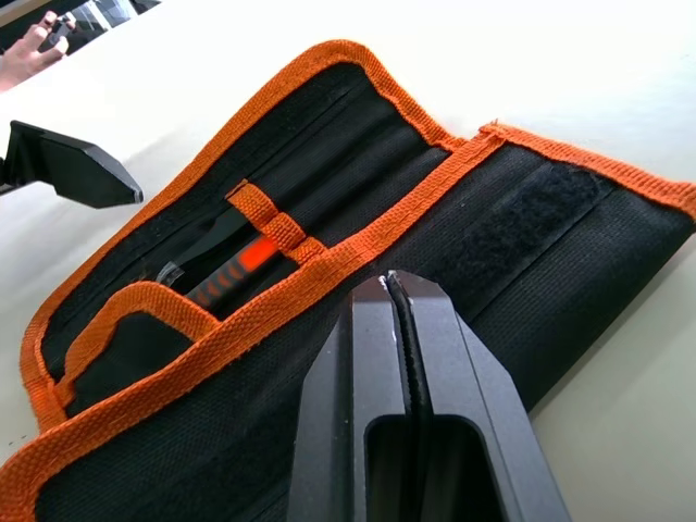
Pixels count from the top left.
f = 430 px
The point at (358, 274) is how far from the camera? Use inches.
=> 4.7 in
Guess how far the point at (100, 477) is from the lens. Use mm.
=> 107 mm
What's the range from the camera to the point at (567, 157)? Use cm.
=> 12.1 cm
